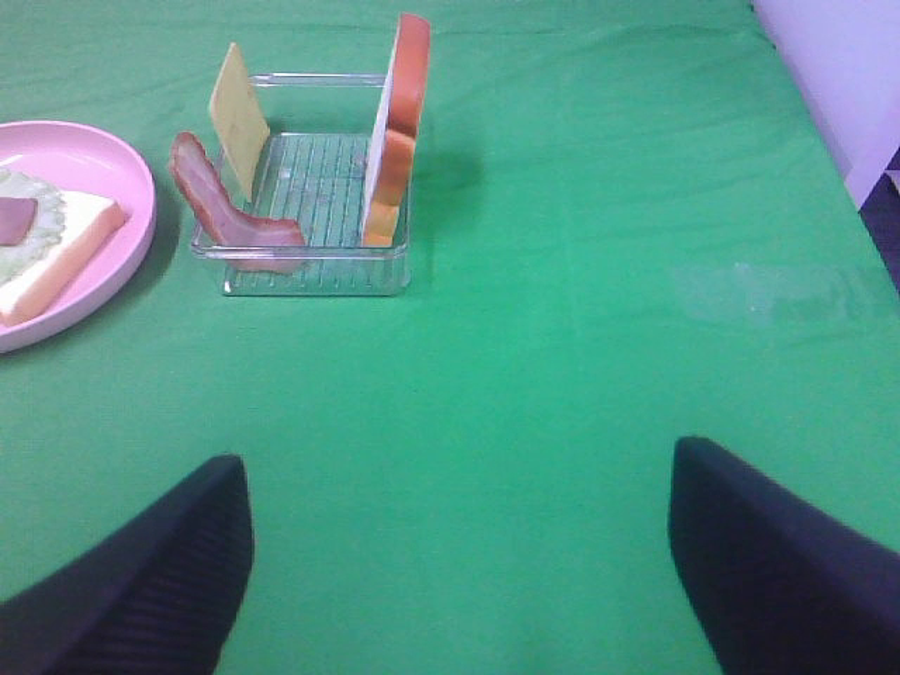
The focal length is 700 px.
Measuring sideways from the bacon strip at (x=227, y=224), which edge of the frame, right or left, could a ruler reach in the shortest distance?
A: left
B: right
A
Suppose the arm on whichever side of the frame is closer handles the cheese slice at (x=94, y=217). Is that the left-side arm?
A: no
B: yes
B
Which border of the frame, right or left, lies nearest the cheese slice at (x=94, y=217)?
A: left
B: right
A
